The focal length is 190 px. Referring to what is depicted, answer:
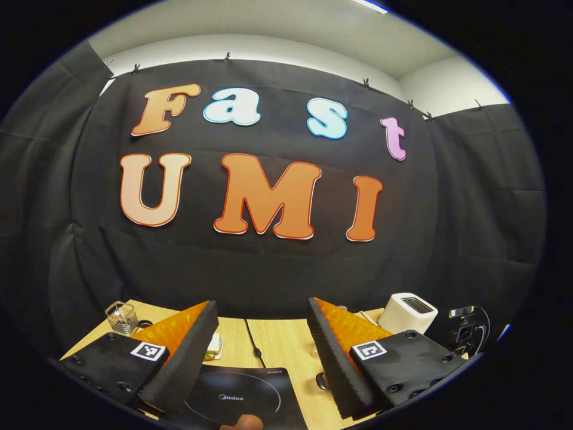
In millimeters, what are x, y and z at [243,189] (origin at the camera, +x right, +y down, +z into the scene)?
(-143, -100, 626)

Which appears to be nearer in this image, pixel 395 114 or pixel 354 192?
pixel 354 192

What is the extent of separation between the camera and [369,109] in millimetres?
799

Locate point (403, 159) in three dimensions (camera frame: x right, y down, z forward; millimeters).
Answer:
(621, -318, 816)

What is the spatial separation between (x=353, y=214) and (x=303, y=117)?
0.49 meters

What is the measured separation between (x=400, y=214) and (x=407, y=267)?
1.080 ft

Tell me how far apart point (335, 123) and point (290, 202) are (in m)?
0.47

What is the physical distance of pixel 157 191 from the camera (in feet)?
1.86

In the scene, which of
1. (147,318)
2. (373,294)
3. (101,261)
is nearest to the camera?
(147,318)

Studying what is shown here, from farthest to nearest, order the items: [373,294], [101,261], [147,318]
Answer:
[373,294]
[101,261]
[147,318]

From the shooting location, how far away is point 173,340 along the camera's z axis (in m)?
0.07

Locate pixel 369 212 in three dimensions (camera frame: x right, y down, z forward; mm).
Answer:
(346, -10, 742)

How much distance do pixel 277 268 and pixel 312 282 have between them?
0.549 ft

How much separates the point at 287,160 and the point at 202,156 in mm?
306

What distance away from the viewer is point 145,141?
0.54 metres

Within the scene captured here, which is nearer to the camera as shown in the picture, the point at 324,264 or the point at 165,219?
the point at 165,219

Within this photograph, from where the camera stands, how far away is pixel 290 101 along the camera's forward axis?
2.293ft

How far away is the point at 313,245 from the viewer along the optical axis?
2.274ft

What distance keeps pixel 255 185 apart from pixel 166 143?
1.300ft

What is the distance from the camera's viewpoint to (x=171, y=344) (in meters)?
0.06

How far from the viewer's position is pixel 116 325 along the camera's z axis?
293 millimetres

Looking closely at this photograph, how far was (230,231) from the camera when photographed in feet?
2.06

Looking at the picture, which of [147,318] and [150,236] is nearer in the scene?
[147,318]
